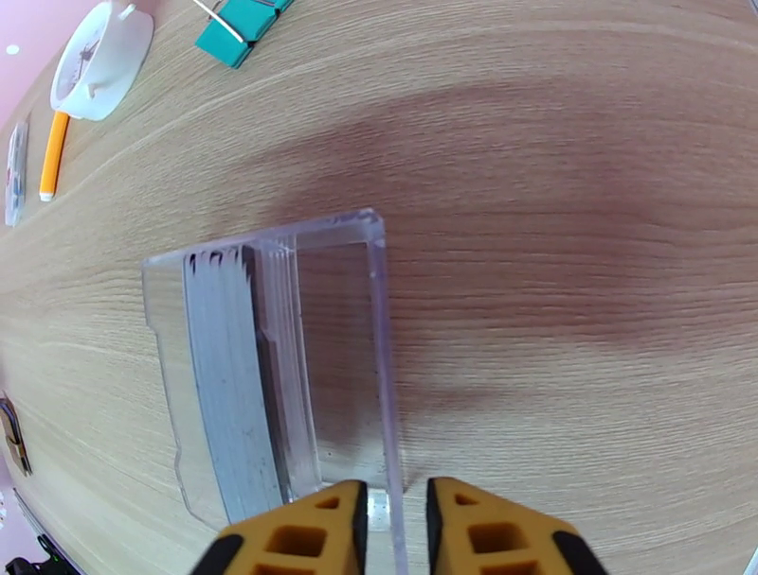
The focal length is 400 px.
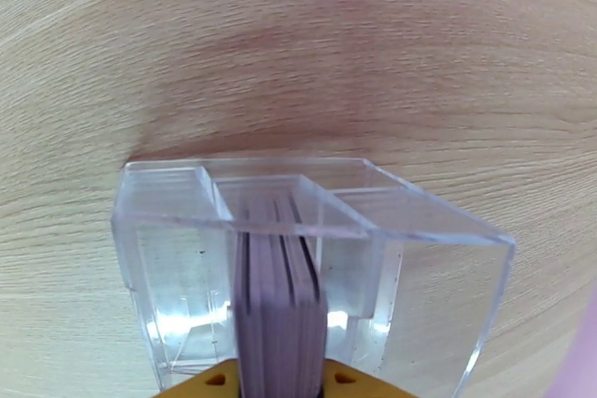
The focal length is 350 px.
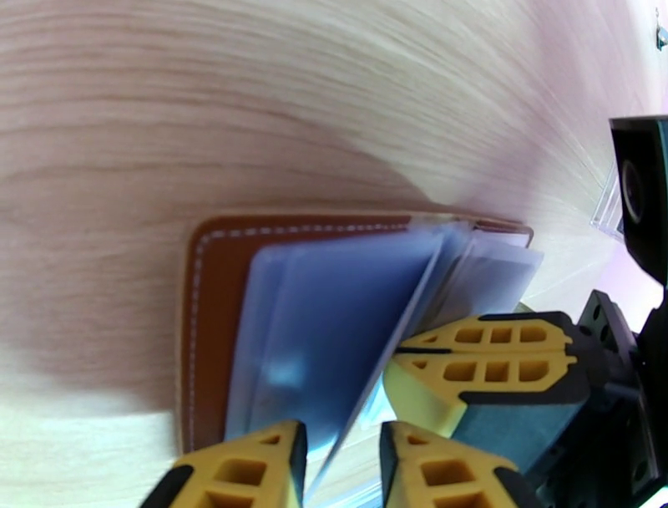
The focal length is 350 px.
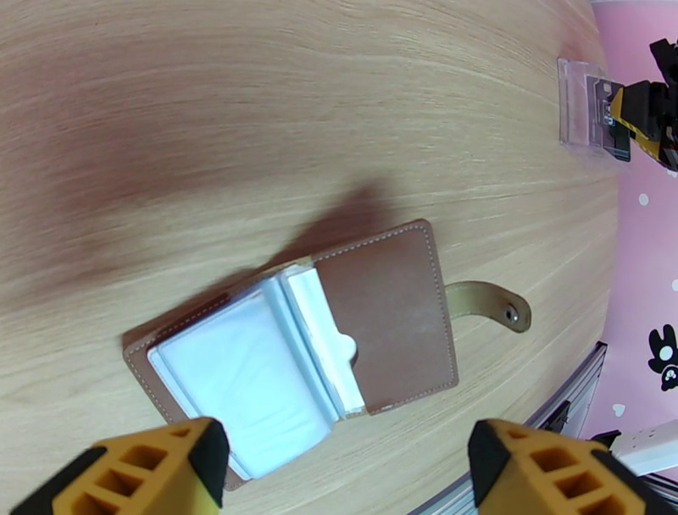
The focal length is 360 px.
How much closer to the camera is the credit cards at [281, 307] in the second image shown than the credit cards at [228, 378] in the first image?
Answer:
31 mm
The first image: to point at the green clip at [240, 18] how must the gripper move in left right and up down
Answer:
73 mm to the left / 137 mm up
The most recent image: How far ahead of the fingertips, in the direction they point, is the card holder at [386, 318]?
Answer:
roughly 87 mm
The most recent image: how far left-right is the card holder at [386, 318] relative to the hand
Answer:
19 mm to the right
